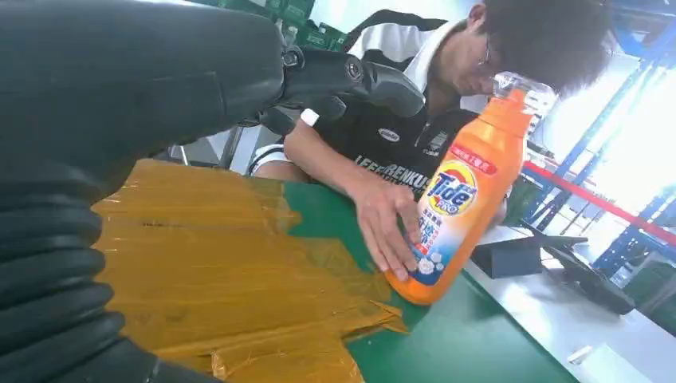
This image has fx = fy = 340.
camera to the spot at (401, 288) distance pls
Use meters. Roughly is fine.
The depth is 0.40m.
